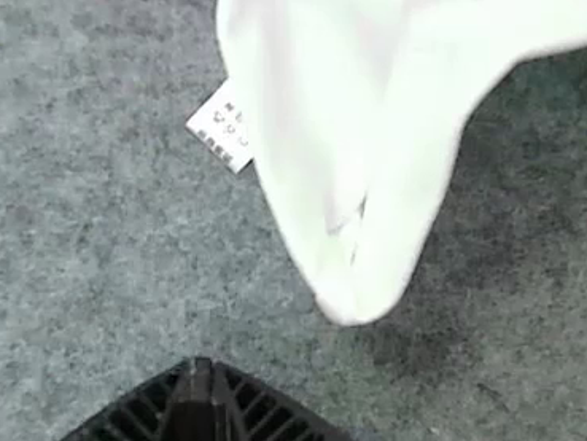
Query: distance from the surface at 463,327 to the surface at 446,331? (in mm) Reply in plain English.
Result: I'd say 4 millimetres.
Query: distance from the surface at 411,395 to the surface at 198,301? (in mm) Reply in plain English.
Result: I'd say 51 millimetres.
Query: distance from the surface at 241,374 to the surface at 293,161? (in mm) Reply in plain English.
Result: I'd say 47 millimetres.
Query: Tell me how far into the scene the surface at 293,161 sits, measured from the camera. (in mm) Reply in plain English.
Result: Approximately 150 millimetres.
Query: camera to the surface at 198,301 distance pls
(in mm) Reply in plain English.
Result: Depth: 157 millimetres.
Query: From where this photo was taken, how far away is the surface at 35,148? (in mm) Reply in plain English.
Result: Somewhere near 164 millimetres.
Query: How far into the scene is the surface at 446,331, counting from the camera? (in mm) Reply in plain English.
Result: The surface at 446,331 sits about 162 millimetres away.
